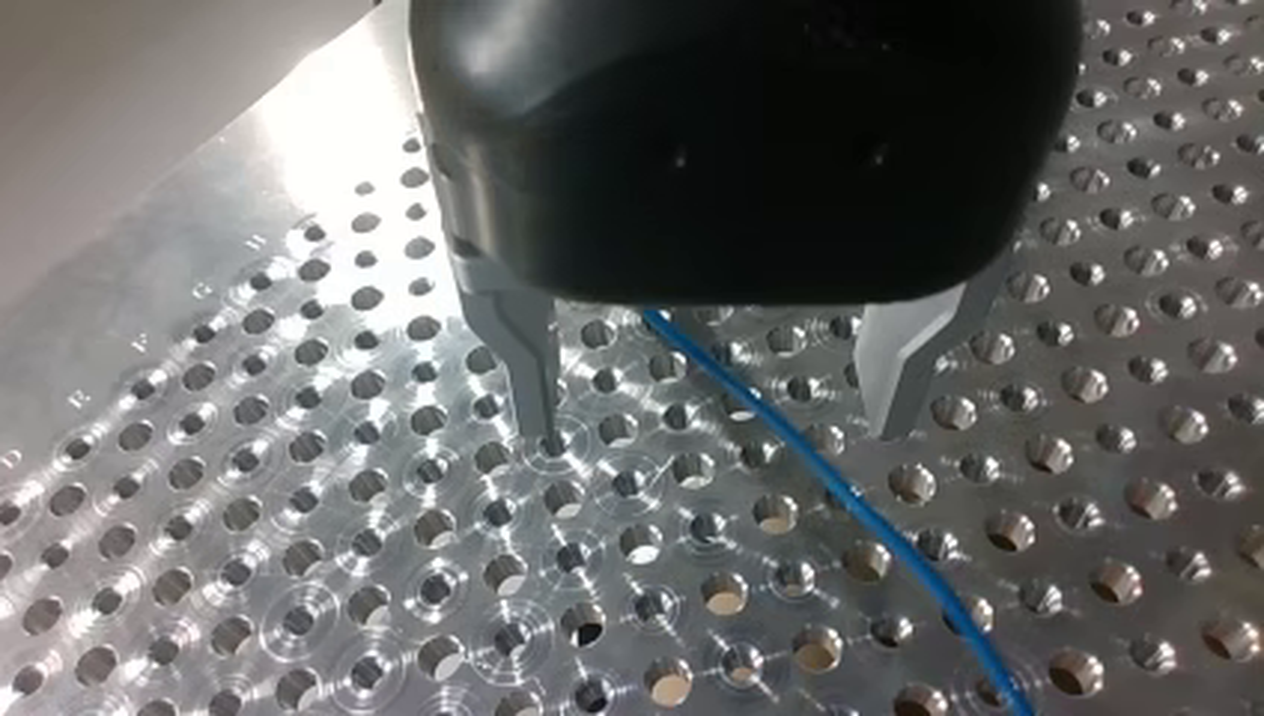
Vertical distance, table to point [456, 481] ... 0.000 m
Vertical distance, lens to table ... 0.170 m
